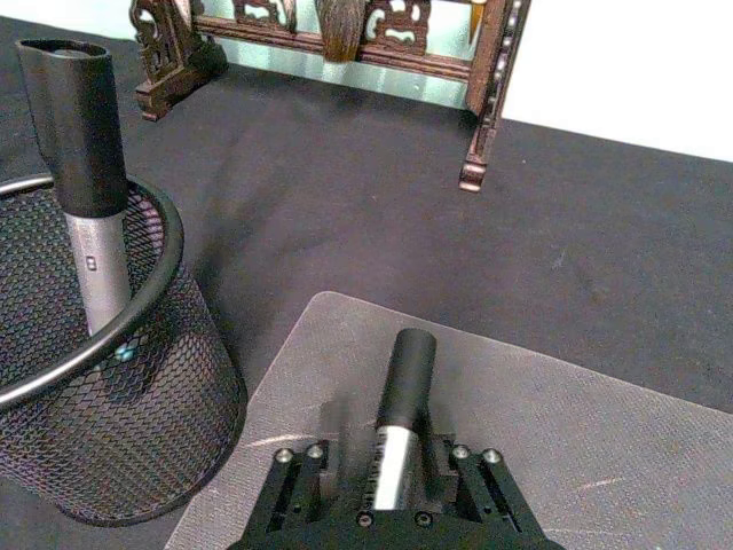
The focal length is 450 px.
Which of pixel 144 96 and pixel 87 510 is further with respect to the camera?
pixel 144 96

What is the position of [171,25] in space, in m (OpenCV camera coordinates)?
(-0.145, -0.189, 0.338)

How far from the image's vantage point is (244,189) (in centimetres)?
29.9

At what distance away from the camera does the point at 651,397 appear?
200 mm

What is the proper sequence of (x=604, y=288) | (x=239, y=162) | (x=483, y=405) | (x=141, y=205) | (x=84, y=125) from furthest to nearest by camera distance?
1. (x=239, y=162)
2. (x=604, y=288)
3. (x=483, y=405)
4. (x=141, y=205)
5. (x=84, y=125)

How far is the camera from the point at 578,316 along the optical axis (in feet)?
0.753

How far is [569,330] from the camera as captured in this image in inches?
8.82

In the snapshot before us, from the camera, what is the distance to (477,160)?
0.288 metres

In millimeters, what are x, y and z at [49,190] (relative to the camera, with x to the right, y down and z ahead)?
(-106, -28, 150)

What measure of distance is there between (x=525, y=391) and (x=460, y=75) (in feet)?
0.668

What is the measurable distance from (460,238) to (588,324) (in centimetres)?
8.4

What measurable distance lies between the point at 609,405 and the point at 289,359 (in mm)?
145

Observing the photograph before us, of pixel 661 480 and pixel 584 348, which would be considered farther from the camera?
pixel 584 348

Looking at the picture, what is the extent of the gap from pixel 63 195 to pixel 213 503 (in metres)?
0.121

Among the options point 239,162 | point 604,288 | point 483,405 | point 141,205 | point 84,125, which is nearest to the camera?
point 84,125

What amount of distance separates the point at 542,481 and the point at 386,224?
0.161 meters

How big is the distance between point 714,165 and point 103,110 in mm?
375

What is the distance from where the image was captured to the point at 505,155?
1.067 ft

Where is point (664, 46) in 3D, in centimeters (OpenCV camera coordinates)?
(19.3, -14.7, 28.7)

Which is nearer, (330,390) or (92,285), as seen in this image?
(92,285)

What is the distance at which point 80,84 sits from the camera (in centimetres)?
11.0

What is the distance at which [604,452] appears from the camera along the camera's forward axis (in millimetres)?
183

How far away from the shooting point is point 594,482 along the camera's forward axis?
17.5cm
